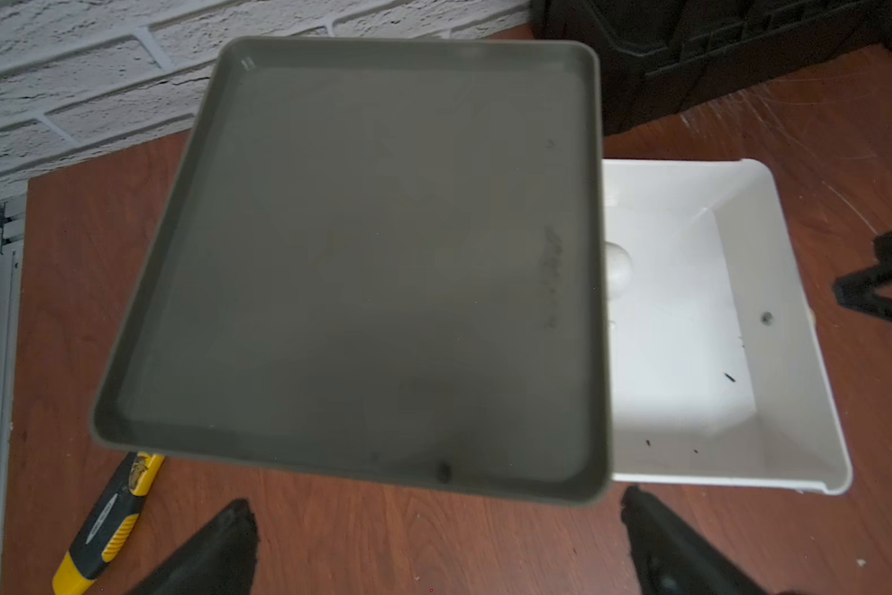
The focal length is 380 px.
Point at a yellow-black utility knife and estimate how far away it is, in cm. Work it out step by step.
Location: (110, 523)
Opposite edges: (89, 514), (127, 537)
Apparent size = √((127 - 89)² + (537 - 514)²) = 44 px
Real size ≈ 3.7 cm
Depth = focal length · real size / apparent size = 380 · 3.7 / 44 = 32.0 cm
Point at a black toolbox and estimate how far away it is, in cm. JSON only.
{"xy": [698, 17], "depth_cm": 30.7}
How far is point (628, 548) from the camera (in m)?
0.306
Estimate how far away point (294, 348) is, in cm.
14.8
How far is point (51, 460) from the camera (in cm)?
36.1
